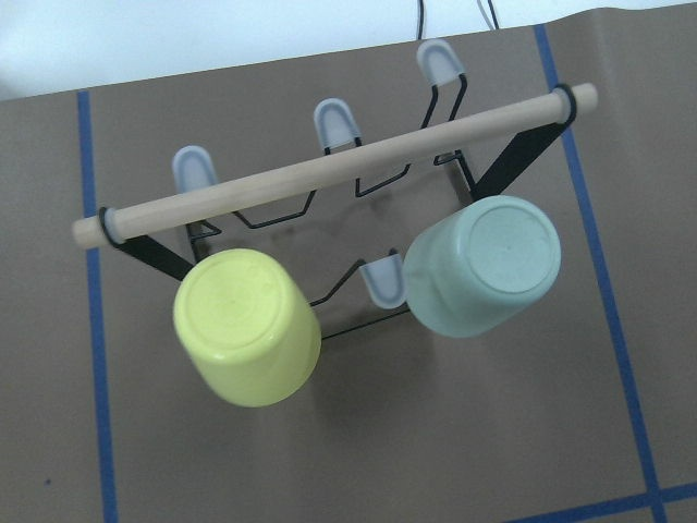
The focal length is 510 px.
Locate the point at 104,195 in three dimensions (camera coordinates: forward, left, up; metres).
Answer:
(0.415, 0.201, 0.056)

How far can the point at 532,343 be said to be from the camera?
0.401 m

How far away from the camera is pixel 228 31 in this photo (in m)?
0.556

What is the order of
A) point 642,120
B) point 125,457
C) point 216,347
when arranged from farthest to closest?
point 642,120
point 125,457
point 216,347

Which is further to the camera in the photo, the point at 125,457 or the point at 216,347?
the point at 125,457

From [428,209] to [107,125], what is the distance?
0.916ft

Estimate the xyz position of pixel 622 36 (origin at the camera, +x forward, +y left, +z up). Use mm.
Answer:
(447, -243, 202)

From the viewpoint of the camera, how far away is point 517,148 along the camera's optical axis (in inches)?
11.56

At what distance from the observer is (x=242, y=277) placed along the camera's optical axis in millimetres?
244

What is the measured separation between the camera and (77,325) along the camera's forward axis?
396 mm

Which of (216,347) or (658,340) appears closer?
(216,347)

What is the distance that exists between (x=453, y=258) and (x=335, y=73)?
0.254 m

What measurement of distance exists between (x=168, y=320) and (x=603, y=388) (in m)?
0.346

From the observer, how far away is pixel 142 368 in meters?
0.391

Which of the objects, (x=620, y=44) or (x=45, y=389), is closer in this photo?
(x=45, y=389)

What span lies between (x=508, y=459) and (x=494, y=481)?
19mm

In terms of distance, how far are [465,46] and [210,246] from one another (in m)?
0.281

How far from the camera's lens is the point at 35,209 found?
0.410 metres

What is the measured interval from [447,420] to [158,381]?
224mm

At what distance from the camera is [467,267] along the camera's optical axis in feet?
0.821

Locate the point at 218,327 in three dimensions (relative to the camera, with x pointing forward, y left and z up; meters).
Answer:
(0.234, 0.060, -0.030)

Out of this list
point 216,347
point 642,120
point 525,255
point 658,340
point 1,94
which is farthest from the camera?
point 1,94

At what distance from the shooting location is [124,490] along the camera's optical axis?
376mm
